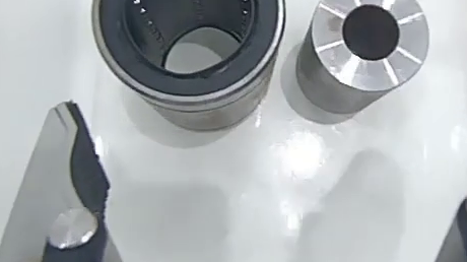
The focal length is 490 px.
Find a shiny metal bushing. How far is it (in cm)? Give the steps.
Pixel: (365, 41)
Edges: (310, 25), (417, 70)
Span in pixels = √((417 − 310)² + (70 − 25)²) = 116 px
Physical span ≈ 3.6 cm
Distance = focal length × physical span ÷ span in pixels = 490 × 3.6 ÷ 116 = 15.2 cm
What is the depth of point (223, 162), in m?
0.192
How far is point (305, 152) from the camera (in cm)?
19.5
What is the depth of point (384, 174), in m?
0.196
